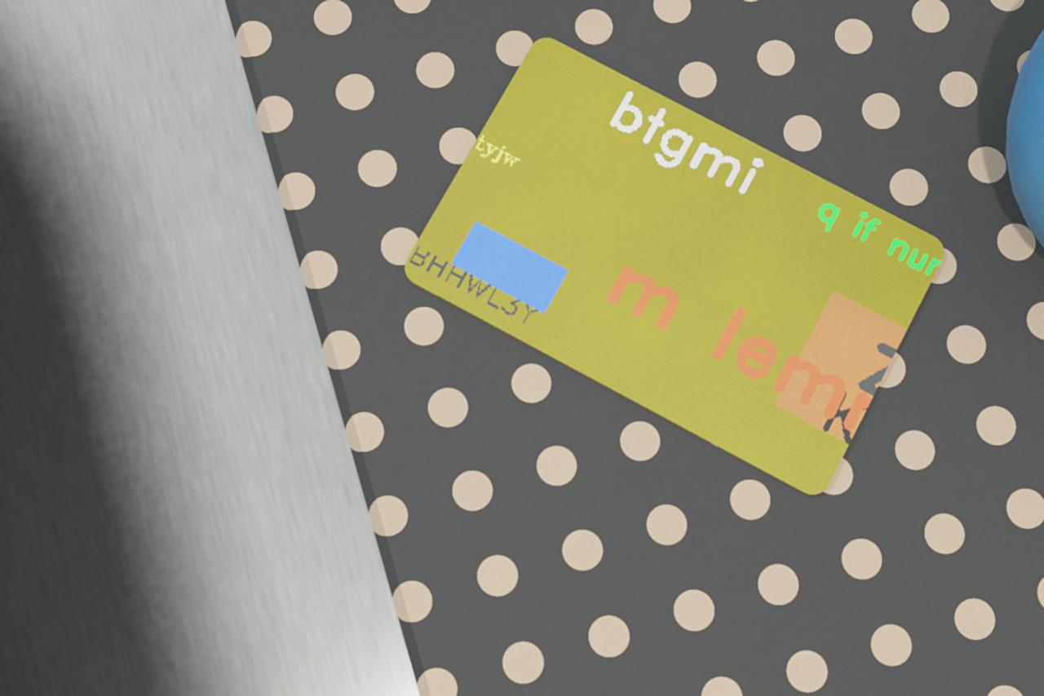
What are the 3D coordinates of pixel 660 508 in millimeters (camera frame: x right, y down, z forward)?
(25, 28, 279)

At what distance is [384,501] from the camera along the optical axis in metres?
0.278

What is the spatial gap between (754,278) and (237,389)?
0.816m

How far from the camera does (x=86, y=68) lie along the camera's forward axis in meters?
1.113

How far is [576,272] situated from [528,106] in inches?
1.31

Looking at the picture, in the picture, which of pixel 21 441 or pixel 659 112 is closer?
pixel 659 112

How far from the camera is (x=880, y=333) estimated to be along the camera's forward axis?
28.5cm

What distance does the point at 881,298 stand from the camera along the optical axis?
0.287 m

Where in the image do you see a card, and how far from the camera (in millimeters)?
[677, 264], 287 millimeters

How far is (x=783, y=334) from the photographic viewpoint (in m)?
0.285

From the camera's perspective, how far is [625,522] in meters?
0.278

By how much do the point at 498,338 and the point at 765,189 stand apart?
0.187 ft

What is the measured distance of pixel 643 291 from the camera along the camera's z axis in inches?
11.26

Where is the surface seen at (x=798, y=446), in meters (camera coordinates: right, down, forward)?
(0.049, 0.018, 0.281)

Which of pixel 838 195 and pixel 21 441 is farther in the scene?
pixel 21 441

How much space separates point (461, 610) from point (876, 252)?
0.100m

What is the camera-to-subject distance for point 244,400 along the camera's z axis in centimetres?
106.6
